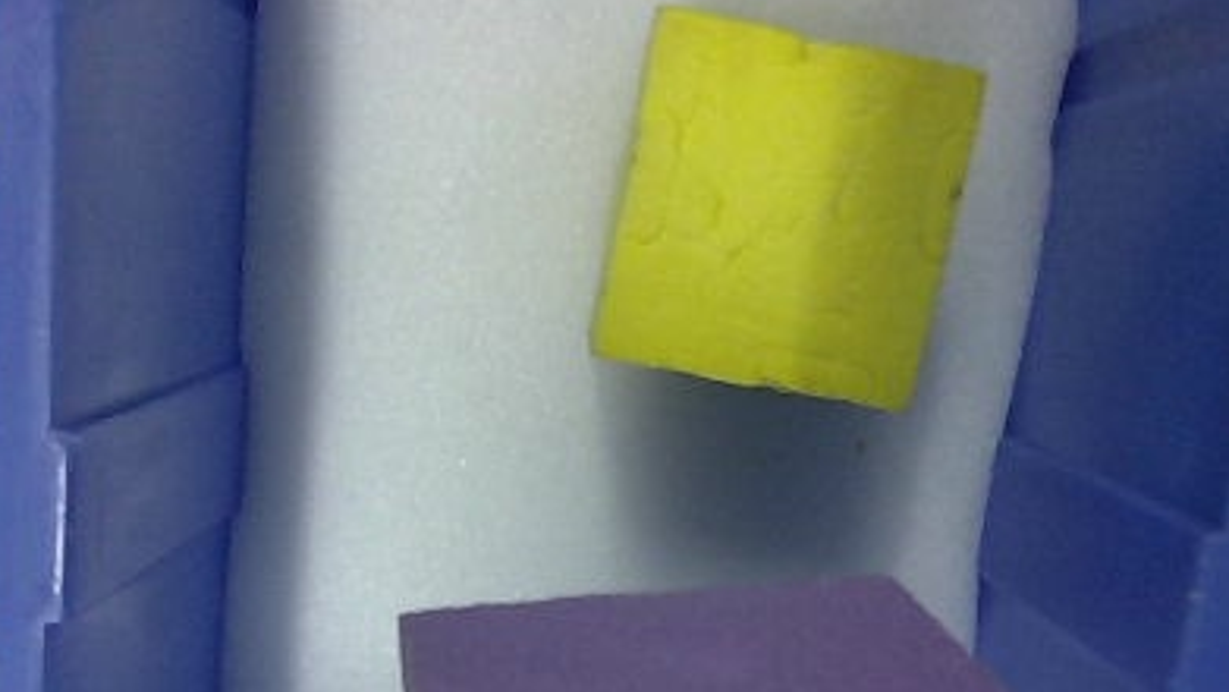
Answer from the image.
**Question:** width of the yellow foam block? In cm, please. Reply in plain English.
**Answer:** Looks like 5.8 cm.

